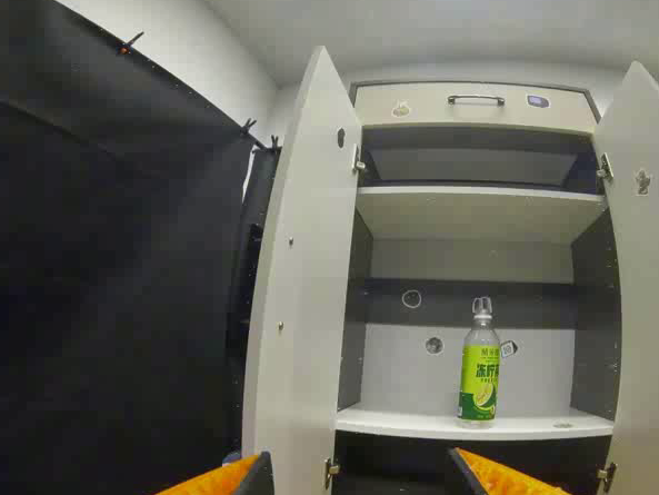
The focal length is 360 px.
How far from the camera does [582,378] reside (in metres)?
0.529

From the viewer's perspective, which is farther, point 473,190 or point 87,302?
point 87,302

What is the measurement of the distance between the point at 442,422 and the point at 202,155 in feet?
3.755

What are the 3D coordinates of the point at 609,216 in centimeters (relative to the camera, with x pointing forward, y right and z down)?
(47.9, 48.1, -8.5)

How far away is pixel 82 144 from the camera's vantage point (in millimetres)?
723

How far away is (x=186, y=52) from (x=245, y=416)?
2.047 meters

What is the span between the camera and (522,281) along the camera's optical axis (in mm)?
699

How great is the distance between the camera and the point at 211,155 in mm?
1198

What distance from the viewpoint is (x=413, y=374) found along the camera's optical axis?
2.295 ft

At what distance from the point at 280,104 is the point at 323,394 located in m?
2.444

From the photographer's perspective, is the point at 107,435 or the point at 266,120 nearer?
the point at 107,435

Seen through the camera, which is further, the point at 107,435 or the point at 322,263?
the point at 107,435

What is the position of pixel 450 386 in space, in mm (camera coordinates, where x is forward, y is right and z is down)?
(667, 256, 331)

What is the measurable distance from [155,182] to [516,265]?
3.265 feet

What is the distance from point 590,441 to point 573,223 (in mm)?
479

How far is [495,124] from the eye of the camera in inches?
23.13

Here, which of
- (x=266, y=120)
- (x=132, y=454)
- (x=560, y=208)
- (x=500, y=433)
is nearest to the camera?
(x=500, y=433)

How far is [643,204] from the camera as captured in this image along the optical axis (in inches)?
13.83

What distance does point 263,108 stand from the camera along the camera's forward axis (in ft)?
7.541

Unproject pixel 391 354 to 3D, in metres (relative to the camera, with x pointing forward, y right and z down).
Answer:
(0.729, 0.134, 0.262)

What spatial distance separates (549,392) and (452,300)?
12.74 inches

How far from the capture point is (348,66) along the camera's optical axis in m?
2.255

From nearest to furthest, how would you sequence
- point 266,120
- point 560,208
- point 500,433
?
point 500,433 < point 560,208 < point 266,120
